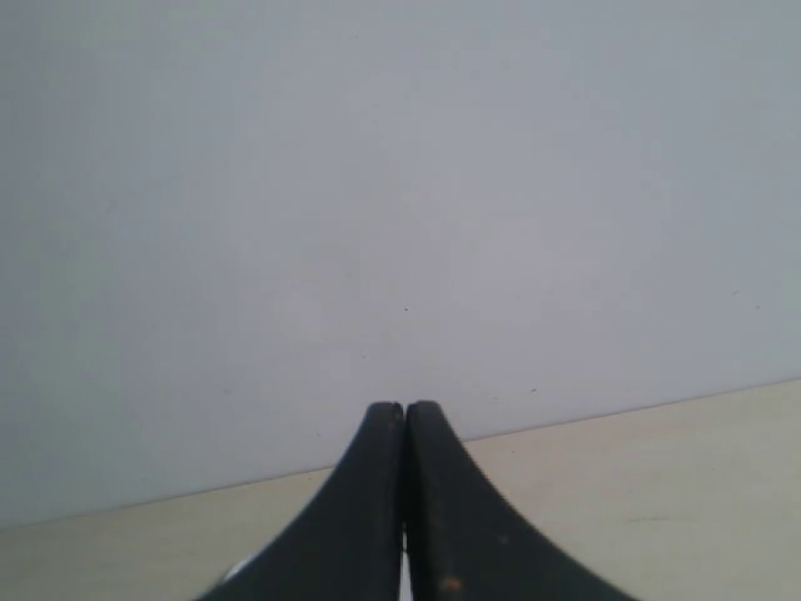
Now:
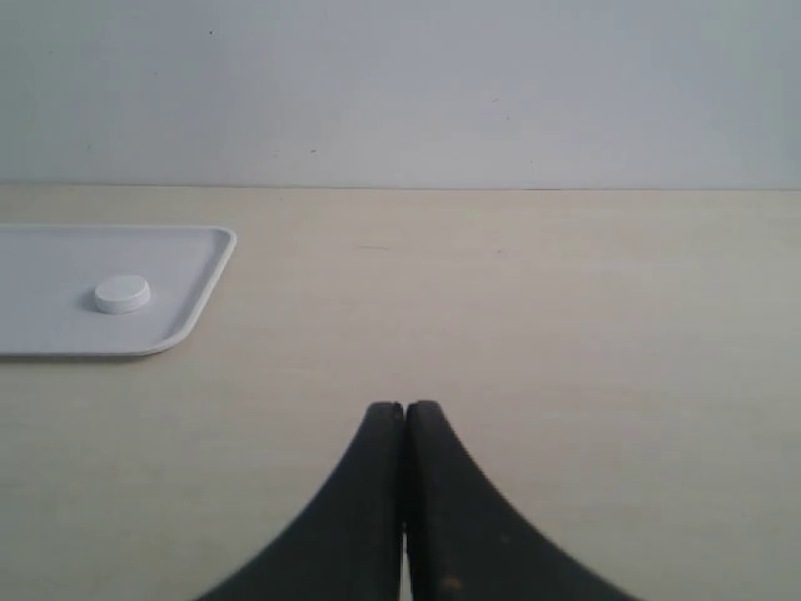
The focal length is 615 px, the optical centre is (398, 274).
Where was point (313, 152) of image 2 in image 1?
[535, 393]
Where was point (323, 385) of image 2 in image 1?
out of view
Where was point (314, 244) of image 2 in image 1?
[577, 531]
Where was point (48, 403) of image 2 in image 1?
out of view
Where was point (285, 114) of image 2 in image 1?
[498, 365]
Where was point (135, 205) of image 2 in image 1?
hidden
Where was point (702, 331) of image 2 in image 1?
out of view
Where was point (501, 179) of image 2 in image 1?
[768, 377]
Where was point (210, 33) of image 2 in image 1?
[410, 312]
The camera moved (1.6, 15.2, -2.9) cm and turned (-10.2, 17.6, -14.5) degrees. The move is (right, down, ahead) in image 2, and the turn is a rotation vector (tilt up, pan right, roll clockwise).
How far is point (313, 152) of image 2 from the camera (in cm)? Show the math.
In image 1: (535, 393)
Lens distortion: small
With the camera's turn undone = (535, 393) rotated by (10.2, -17.6, 14.5) degrees = (325, 287)
Shift in y = 287 − 152 = 135 px
Pixels from centre = 287 − 274 = 13 px
Depth = (focal length × move down − pixels from centre × move ahead) ÷ shift = (615 × 15.2 − 13 × (-2.9)) ÷ 135 = (9348 − (-37.7)) ÷ 135 = 9385.7 ÷ 135 = 69.5 cm
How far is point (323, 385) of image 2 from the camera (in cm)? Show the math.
In image 1: out of view, so can't triangulate
Depth by eye ≈ 40.6 cm
